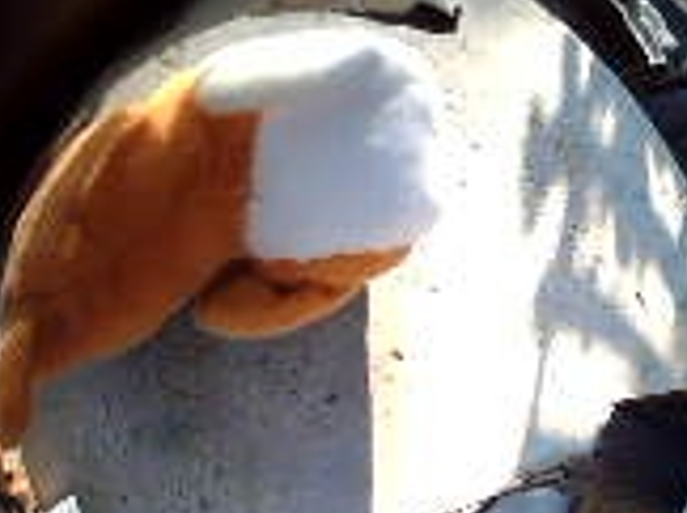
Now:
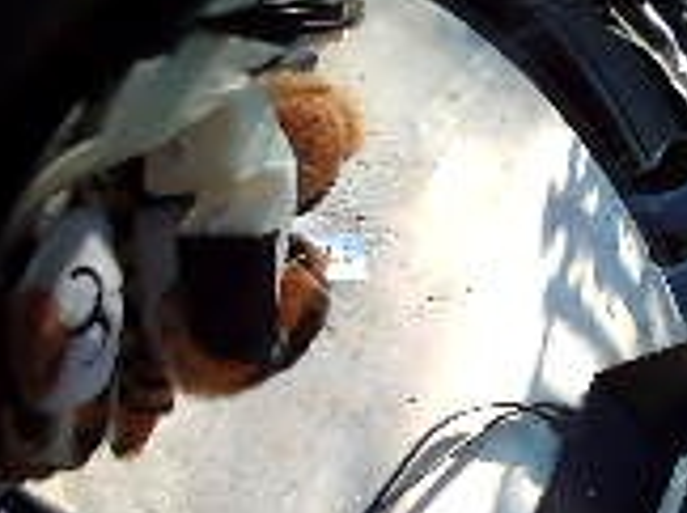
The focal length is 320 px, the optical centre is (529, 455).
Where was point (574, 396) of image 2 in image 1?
[585, 436]
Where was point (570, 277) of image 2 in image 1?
[577, 262]
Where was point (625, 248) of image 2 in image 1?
[658, 192]
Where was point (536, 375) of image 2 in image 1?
[531, 426]
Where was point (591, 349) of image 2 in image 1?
[611, 361]
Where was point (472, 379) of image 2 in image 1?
[433, 475]
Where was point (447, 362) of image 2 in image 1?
[387, 471]
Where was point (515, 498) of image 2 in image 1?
out of view
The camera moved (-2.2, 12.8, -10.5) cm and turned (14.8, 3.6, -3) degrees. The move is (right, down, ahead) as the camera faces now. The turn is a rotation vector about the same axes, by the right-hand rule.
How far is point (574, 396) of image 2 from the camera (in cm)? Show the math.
Same point in image 1: (585, 436)
Lens distortion: small
With the camera's turn undone = (585, 436) rotated by (-14.8, -3.6, 3) degrees = (564, 522)
Shift in y = 522 - 396 = 126 px
Pixels from centre = 522 - 455 = 67 px
Depth = (focal length * move down - pixels from centre * move ahead) / shift = (320 * 12.8 - 67 * (-10.5)) / 126 = (4096 - (-703.5)) / 126 = 4799.5 / 126 = 38.1 cm
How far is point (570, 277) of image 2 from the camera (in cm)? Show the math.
Same point in image 1: (577, 262)
Lens distortion: too large to triangulate
Depth by eye ≈ 33.9 cm
